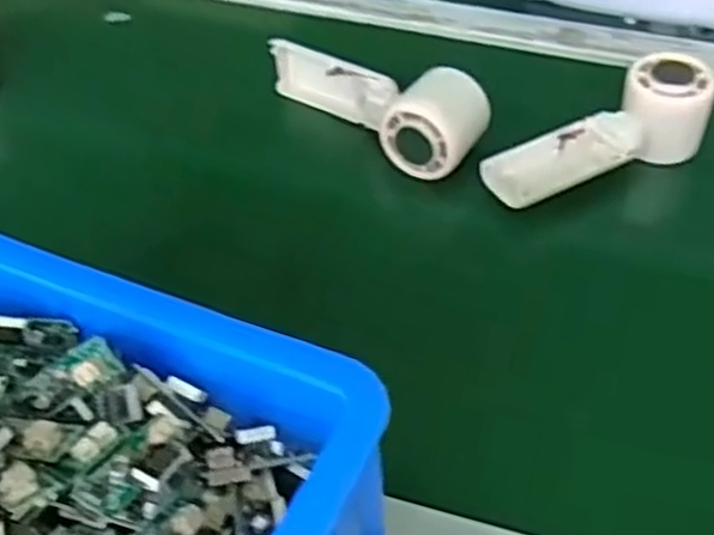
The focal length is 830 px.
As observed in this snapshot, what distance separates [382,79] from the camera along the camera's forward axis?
21.87 inches

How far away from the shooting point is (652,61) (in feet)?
1.728

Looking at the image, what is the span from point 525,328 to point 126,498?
0.406 m

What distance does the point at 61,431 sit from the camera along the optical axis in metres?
0.258

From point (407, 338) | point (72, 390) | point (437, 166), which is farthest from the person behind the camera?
point (407, 338)

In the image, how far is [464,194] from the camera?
53.8cm

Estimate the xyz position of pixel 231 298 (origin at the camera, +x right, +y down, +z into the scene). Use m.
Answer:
(-0.101, 0.026, 0.688)

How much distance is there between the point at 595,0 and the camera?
0.649 m

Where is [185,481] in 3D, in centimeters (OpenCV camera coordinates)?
(-5.8, 7.3, 28.8)

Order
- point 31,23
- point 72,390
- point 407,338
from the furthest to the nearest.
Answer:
point 31,23, point 407,338, point 72,390

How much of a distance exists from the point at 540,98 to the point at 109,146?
36.4cm

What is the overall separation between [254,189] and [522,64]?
0.833ft

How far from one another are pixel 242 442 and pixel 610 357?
16.53 inches

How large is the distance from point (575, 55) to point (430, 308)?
0.746ft

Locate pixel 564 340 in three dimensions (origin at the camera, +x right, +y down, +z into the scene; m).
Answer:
(0.159, 0.056, 0.620)

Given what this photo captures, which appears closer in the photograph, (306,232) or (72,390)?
(72,390)

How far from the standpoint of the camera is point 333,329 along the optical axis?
0.647 metres

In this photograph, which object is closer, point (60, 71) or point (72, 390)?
point (72, 390)

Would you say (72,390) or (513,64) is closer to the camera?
(72,390)

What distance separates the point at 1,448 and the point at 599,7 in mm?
563

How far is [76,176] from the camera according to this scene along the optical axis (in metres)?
0.671

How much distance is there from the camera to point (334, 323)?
25.43 inches

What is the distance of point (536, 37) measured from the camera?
64.1 centimetres
